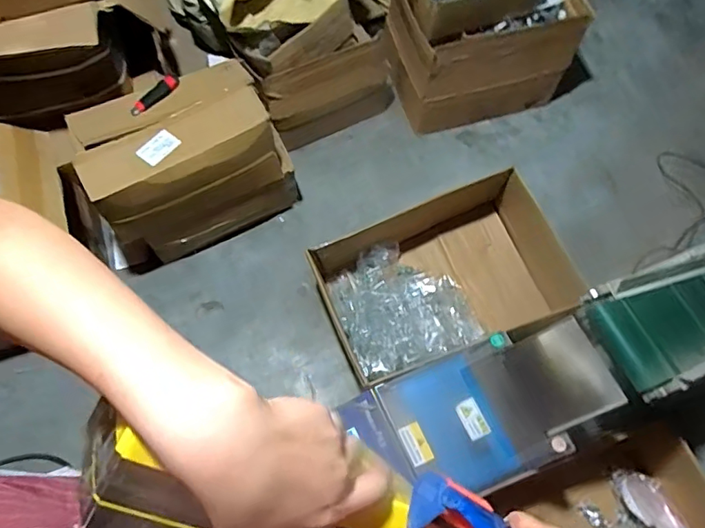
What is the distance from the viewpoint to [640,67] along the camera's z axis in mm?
1665

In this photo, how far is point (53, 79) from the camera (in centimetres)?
117.4

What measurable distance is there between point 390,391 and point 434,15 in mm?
955

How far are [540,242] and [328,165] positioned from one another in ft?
2.207

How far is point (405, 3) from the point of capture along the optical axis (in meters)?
1.443

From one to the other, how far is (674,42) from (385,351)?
134.7cm

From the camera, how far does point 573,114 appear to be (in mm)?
1666

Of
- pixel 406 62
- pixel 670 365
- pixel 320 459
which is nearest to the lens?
pixel 320 459

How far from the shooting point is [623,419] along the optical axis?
1172mm

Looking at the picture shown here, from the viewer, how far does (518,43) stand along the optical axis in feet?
4.695

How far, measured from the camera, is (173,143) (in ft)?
3.814

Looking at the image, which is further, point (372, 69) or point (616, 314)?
point (372, 69)

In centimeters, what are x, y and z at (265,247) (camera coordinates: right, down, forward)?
(-24.7, -4.7, 145.2)

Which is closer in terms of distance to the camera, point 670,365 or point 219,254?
point 670,365

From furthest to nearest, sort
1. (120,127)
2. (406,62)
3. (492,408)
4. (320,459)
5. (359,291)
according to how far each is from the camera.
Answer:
(406,62), (359,291), (120,127), (492,408), (320,459)

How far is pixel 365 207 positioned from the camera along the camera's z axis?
158.4 centimetres

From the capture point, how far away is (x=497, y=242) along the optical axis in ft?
4.606

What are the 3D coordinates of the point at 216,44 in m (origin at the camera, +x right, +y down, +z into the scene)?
(-0.408, -0.658, 1.544)

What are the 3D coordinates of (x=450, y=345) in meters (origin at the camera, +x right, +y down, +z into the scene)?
(0.222, 0.188, 1.188)

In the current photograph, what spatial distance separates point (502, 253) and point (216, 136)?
792mm

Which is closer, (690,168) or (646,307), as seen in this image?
(646,307)

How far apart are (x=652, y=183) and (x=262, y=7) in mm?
1225

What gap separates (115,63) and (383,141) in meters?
0.795
